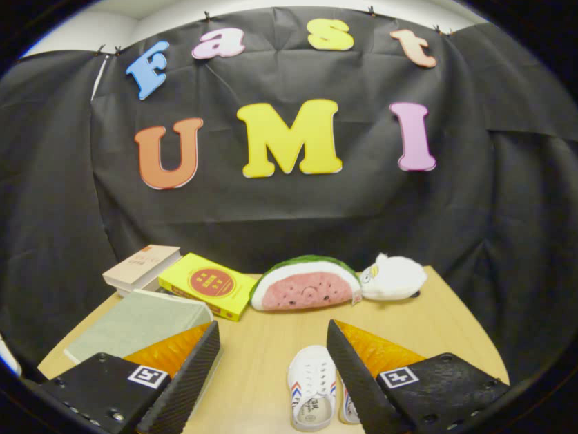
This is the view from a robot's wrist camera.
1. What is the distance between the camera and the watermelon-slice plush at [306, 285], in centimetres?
51.1 cm
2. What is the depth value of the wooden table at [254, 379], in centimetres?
30.5 cm
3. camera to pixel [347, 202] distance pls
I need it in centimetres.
75.3 cm
